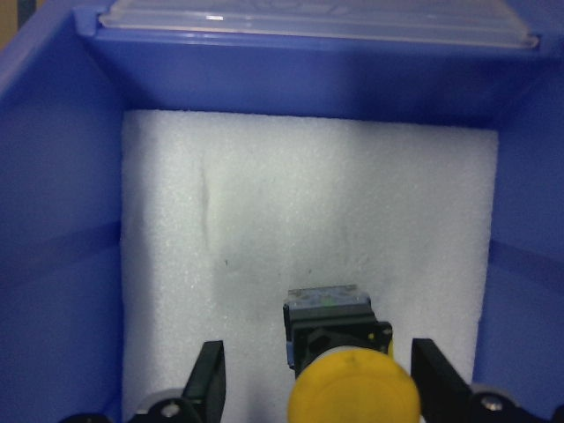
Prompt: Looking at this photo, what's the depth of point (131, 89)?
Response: 19.2 centimeters

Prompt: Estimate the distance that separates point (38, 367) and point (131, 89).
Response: 12.4 centimeters

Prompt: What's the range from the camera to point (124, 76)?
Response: 18.3 centimeters

